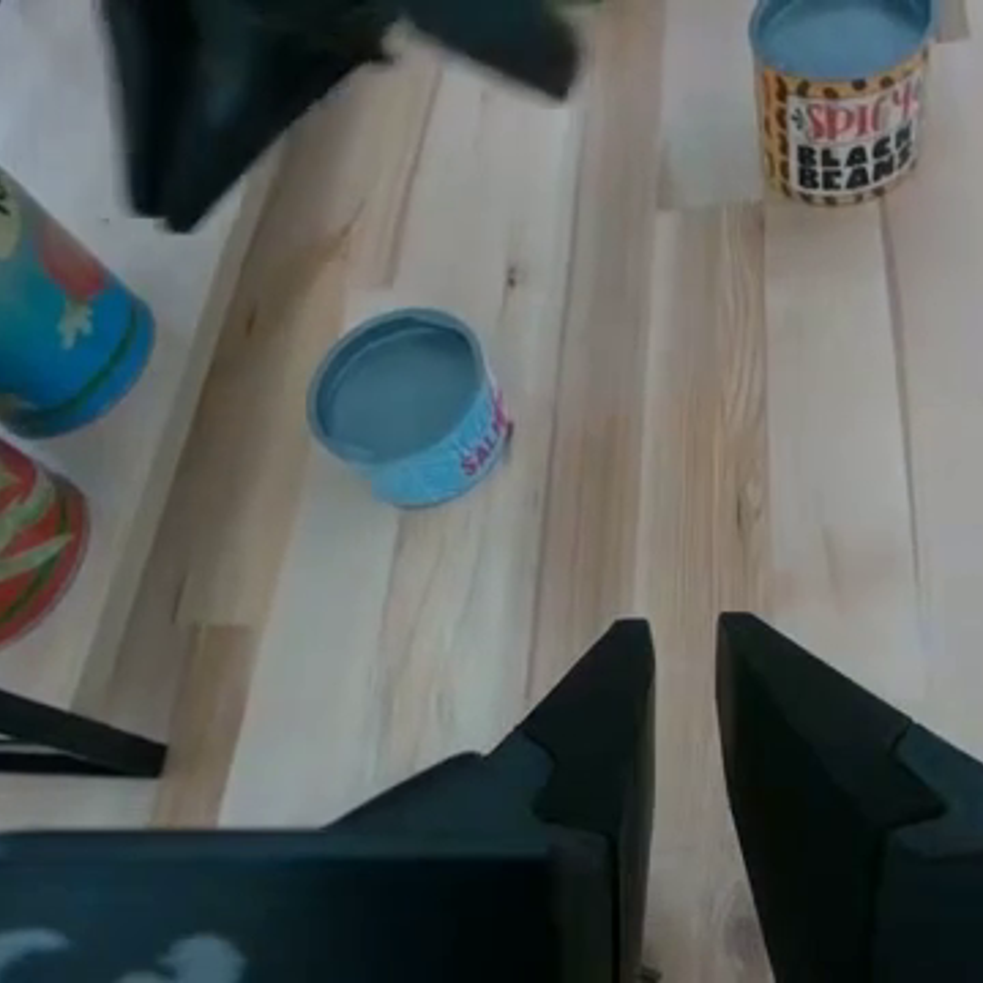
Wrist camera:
- Does the small salmon can seen at (410, 419) lie on the left-hand or right-hand side of the gripper?
A: right B: left
- B
- How far does the hand need to go straight ahead to be even with the small salmon can seen at (410, 419)?
A: 5 cm B: 13 cm C: 21 cm D: 8 cm
- C
